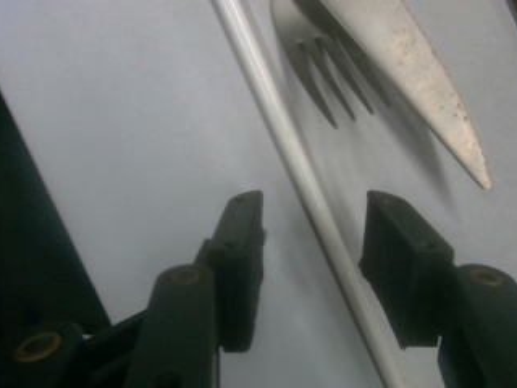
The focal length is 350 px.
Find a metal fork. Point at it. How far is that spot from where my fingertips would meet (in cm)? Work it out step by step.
Where the fingertips would meet: pixel (310, 214), depth: about 11.2 cm
Metal fork: pixel (312, 36), depth: about 11.7 cm
Forward = object depth - fingertip depth = 11.7 - 11.2 = 0.5 cm
Right of the fingertips: about 0.1 cm
Down from the fingertips: about -5.9 cm
Straight-line distance = sqrt(forward^2 + right^2 + down^2) = sqrt(0.5^2 + 0.1^2 + (-5.9)^2) = 5.9 cm
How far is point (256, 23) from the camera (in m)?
0.121
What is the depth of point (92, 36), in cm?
12.1
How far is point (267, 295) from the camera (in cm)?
12.5
